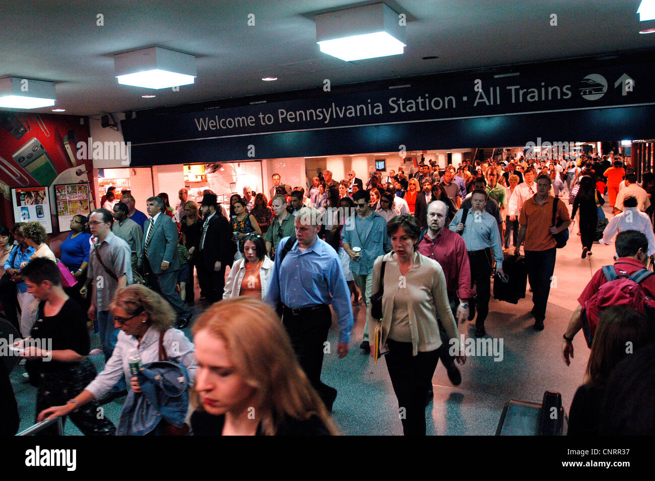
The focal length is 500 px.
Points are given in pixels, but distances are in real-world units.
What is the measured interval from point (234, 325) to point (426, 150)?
5.52 m

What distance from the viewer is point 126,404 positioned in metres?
2.49

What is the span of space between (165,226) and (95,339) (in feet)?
5.57

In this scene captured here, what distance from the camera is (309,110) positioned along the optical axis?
6719mm

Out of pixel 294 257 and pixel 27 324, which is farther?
pixel 27 324

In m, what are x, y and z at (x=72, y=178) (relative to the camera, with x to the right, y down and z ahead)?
(-5.45, -1.33, 10.61)

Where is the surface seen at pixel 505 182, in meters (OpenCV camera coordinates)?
(5.17, -1.67, 14.38)

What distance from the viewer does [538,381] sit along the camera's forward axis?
4453 mm

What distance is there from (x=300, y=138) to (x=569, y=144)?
3448mm

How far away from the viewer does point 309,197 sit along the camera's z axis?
12477mm

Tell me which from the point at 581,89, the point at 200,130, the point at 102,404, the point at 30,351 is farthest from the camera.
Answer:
the point at 200,130

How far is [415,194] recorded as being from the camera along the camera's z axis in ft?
34.4

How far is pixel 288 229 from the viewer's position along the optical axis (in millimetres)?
6734

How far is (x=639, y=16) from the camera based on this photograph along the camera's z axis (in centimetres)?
429

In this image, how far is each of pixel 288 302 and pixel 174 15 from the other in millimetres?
2357

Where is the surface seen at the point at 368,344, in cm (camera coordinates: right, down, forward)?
(45, 113, 540)

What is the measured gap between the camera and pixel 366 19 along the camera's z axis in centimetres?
376

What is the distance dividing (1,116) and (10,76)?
3875 millimetres

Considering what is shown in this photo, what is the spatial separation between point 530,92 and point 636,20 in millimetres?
1189

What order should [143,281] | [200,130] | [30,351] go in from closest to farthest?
[30,351] < [143,281] < [200,130]

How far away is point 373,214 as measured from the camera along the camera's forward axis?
580 centimetres

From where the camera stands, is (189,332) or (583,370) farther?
(189,332)
